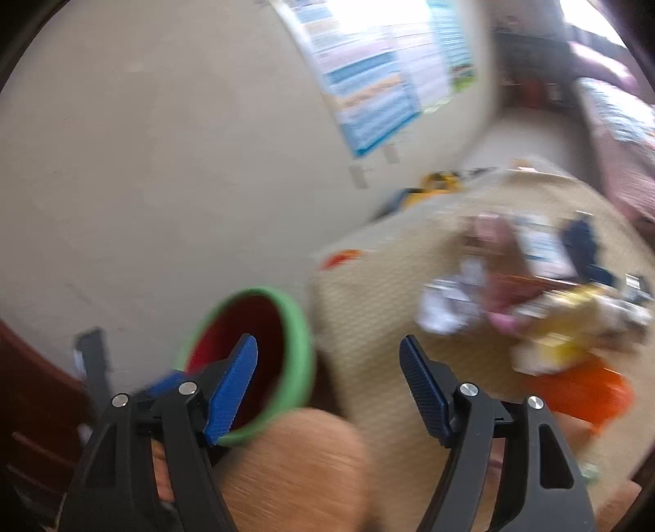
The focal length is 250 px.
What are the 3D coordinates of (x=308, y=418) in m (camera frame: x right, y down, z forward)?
(-0.019, 0.137, 0.215)

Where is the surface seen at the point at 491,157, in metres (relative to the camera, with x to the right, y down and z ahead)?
(0.922, -0.669, 1.082)

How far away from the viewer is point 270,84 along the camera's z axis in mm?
453

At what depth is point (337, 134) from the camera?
62.9 cm

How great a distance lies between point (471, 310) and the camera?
0.215 meters

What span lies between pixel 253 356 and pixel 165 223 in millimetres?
485

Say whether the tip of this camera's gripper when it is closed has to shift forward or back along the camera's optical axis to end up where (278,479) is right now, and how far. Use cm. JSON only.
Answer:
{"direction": "forward", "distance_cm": 2.4}

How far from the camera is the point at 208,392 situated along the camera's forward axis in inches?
2.87

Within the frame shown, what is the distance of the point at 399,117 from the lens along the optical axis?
741mm

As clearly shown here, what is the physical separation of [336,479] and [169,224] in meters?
0.536

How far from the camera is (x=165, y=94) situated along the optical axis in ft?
1.066

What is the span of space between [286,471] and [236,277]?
0.523 m

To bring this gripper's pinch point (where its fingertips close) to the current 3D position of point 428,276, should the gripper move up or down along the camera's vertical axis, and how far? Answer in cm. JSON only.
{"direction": "up", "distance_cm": 3.5}

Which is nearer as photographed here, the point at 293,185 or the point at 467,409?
the point at 467,409

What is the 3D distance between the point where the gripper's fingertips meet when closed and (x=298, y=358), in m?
0.165

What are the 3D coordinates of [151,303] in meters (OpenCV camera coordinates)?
(-0.417, 0.064, 0.486)

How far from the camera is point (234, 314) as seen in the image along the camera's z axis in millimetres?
419

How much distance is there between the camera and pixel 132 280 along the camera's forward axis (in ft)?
1.435

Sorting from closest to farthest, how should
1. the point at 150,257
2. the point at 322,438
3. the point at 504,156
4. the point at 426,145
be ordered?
the point at 322,438, the point at 150,257, the point at 426,145, the point at 504,156

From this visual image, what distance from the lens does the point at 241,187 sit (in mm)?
532

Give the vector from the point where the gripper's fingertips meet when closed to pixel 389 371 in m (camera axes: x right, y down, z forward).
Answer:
(0.066, 0.068, 0.126)

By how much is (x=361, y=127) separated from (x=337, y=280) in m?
0.556

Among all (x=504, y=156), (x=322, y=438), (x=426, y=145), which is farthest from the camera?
(x=504, y=156)

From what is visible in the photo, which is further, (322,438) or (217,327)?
(217,327)

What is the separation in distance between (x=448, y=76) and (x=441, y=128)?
1.021 feet

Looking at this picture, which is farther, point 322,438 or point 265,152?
point 265,152

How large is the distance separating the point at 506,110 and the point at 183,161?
7.575ft
